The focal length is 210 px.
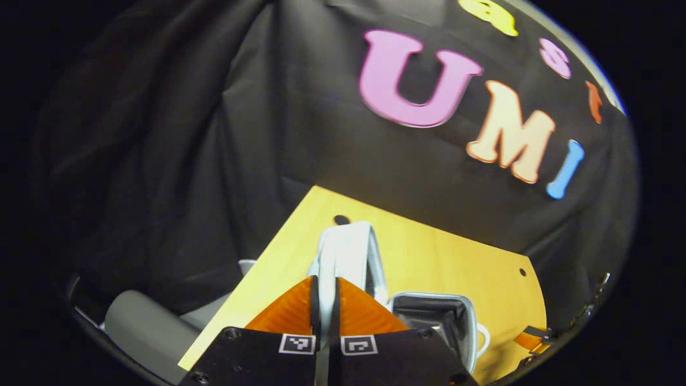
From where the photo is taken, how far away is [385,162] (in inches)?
23.77

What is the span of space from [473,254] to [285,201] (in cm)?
75.7

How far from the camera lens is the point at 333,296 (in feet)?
0.349

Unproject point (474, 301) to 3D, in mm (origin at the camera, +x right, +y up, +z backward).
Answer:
(390, -357, -435)

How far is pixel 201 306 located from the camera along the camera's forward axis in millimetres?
765

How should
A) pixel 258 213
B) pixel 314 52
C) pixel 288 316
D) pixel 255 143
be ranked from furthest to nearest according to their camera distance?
pixel 258 213
pixel 255 143
pixel 314 52
pixel 288 316

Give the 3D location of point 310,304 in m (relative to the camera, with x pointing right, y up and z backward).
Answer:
(-0.016, -0.067, -0.094)

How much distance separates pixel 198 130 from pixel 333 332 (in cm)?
65.5

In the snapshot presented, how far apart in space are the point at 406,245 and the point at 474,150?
0.384 m

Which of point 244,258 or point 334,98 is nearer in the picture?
point 334,98

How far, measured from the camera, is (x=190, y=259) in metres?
0.636

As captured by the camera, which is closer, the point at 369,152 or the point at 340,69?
the point at 340,69

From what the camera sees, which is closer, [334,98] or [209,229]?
[334,98]

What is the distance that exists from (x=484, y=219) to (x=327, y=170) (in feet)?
2.027

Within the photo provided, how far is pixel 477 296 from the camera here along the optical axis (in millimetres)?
453

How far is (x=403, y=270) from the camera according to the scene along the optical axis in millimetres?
494

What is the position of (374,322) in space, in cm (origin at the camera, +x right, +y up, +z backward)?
(1.6, -6.9, -8.0)

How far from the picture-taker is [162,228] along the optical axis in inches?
19.11

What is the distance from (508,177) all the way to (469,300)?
47.3cm

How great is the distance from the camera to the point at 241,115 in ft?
1.829

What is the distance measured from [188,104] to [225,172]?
32.0 cm

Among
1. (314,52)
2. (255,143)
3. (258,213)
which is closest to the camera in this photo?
(314,52)

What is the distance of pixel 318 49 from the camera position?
0.435m
